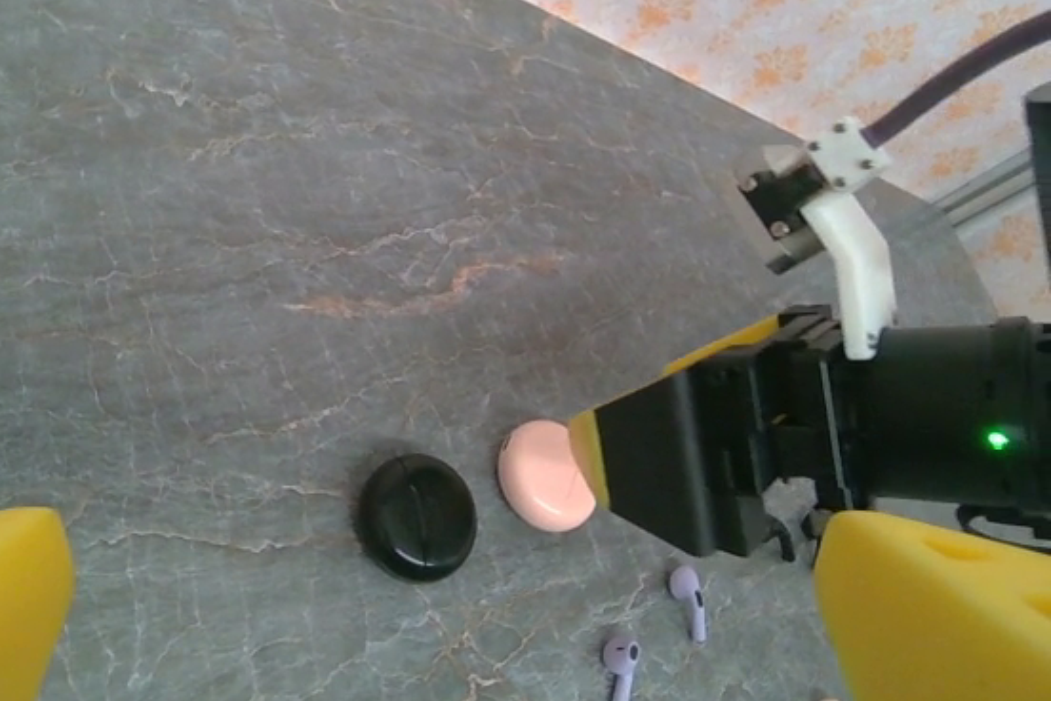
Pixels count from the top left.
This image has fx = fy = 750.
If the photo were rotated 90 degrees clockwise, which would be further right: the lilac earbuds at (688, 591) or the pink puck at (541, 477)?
the pink puck

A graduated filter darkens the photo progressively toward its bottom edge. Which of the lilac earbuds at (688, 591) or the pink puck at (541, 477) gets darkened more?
the lilac earbuds

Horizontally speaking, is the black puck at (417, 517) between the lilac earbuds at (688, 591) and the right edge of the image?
no

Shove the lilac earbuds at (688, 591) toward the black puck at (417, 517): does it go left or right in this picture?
left

